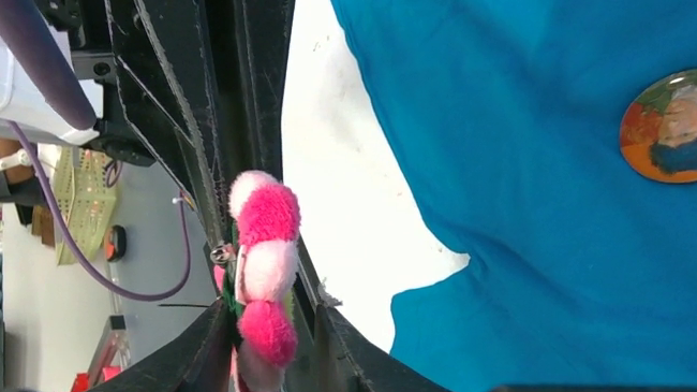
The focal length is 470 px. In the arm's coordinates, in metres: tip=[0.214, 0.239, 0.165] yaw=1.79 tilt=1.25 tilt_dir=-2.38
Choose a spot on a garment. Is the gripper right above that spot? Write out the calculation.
Garment: at (593, 298)
Where the gripper would land: (524, 306)
Gap right in the picture ~ 0.029 m
Gap up in the picture ~ 0.005 m
Picture right, in the arm's axes = (cos(yaw), sin(yaw)) = (cos(1.79), sin(1.79)) = (-0.217, 0.976)
Picture up, in the arm's axes = (-sin(yaw), cos(yaw)) = (-0.976, -0.217)
Move = gap right * picture right + gap up * picture up = 0.029 * (-0.217, 0.976) + 0.005 * (-0.976, -0.217) = (-0.011, 0.027) m
Goal = tip + move = (0.214, 0.239) + (-0.011, 0.027) = (0.203, 0.266) m
Distance to move = sqrt((-0.011)**2 + 0.027**2) = 0.029 m
Lined up (within 0.02 m)? 0.029 >= 0.02, so no
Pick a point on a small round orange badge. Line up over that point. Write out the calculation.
Small round orange badge: at (681, 118)
Where the gripper would land: (524, 306)
Gap right in the picture ~ 0.065 m
Gap up in the picture ~ 0.076 m
Picture right, in the arm's axes = (cos(yaw), sin(yaw)) = (cos(1.79), sin(1.79)) = (-0.217, 0.976)
Picture up, in the arm's axes = (-sin(yaw), cos(yaw)) = (-0.976, -0.217)
Move = gap right * picture right + gap up * picture up = 0.065 * (-0.217, 0.976) + 0.076 * (-0.976, -0.217) = (-0.088, 0.047) m
Goal = tip + move = (0.214, 0.239) + (-0.088, 0.047) = (0.126, 0.286) m
Distance to move = sqrt((-0.088)**2 + 0.047**2) = 0.100 m
Lined up before the move (within 0.02 m)? 0.100 >= 0.02, so no
